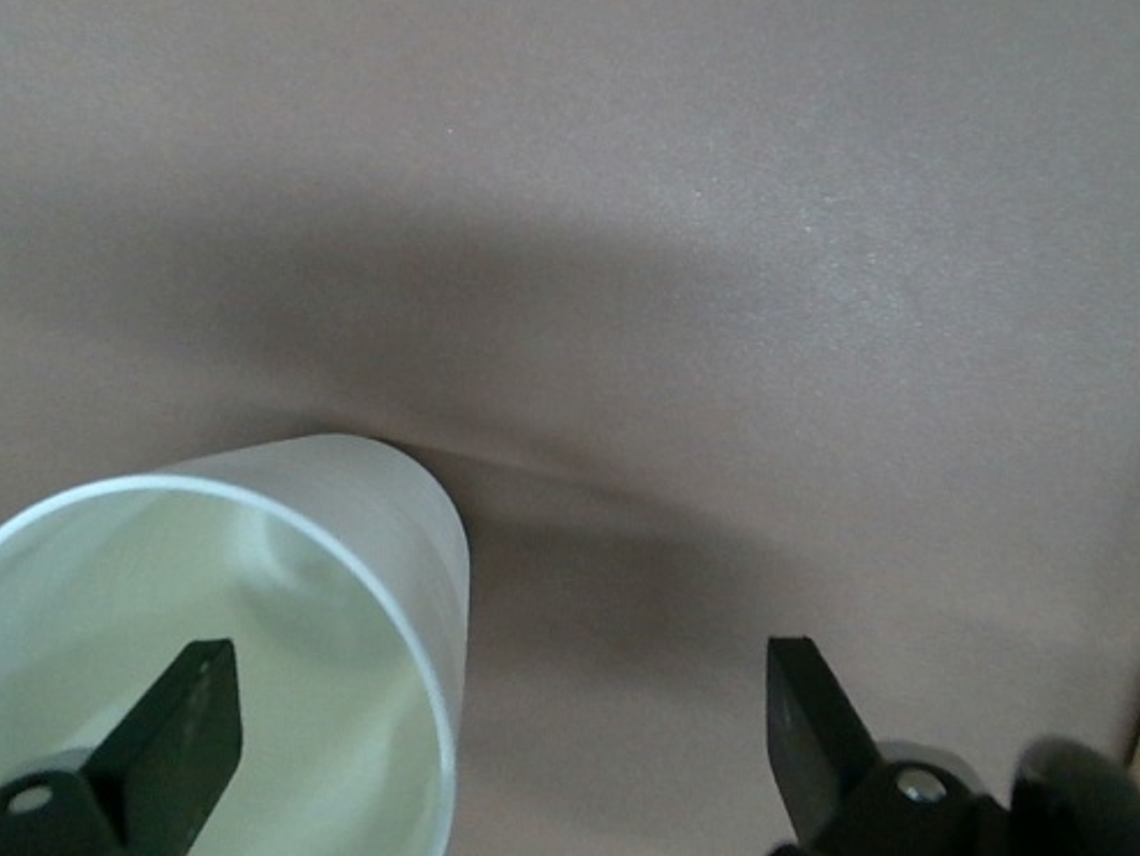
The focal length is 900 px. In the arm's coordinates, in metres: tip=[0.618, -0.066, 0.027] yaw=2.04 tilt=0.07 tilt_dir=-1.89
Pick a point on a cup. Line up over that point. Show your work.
Cup: pixel (371, 632)
Where the gripper would land: (499, 648)
Offset right in the image ≈ -0.032 m
Offset up in the image ≈ -0.010 m
Image right, in the arm's axes = (cos(yaw), sin(yaw)) = (cos(2.04), sin(2.04)) = (-0.452, 0.892)
Image up, in the arm's axes = (-sin(yaw), cos(yaw)) = (-0.892, -0.452)
Move = offset right · image right + offset up · image up = -0.032 · (-0.452, 0.892) + (-0.010) · (-0.892, -0.452) = (0.023, -0.024) m
Goal = tip + move = (0.618, -0.066) + (0.023, -0.024) = (0.641, -0.090) m
Distance to move = √(0.023² + (-0.024)²) = 0.033 m
Lined up already (within 0.02 m)? 0.033 ≥ 0.02, so no
